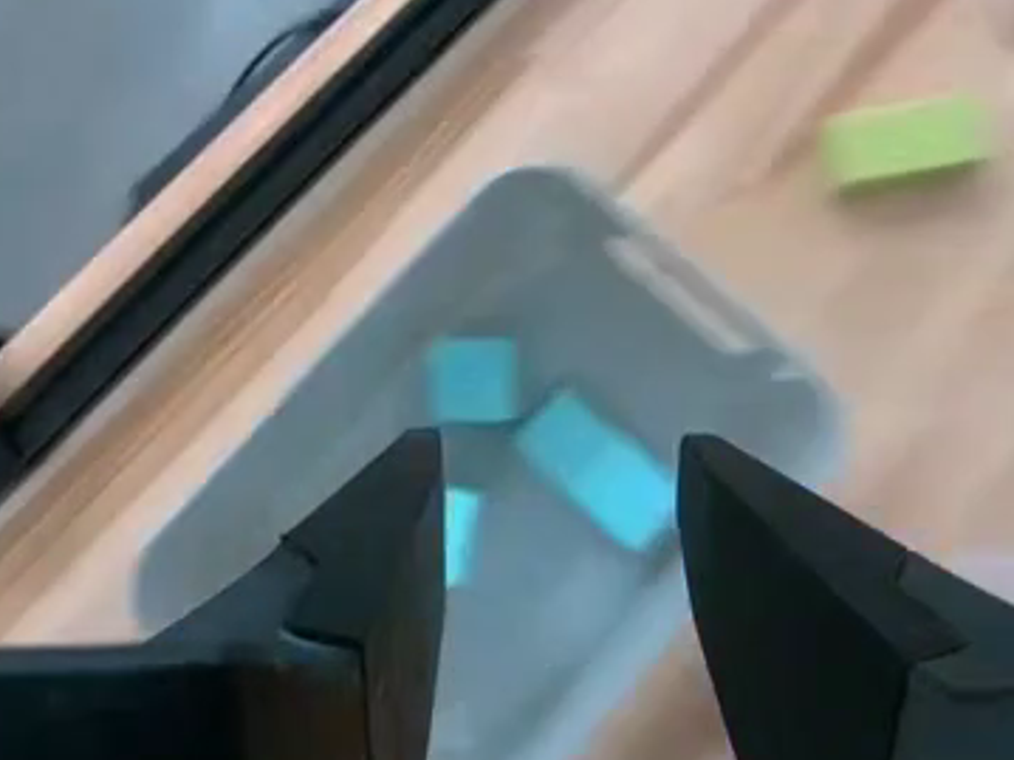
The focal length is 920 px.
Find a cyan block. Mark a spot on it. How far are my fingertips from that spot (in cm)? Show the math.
Where the fingertips would meet: at (591, 481), depth ≈ 11.0 cm
Cyan block: at (577, 450), depth ≈ 33.9 cm
Ahead = object depth − fingertip depth = 33.9 − 11.0 = 22.9 cm
Right of the fingertips ≈ 1.6 cm
Down from the fingertips ≈ 2.9 cm
Total distance = √(ahead² + right² + down²) = √(22.9² + 1.6² + 2.9²) = 23.1 cm
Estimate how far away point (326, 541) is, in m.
0.077
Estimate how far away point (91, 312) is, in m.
0.358
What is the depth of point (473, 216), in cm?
30.2
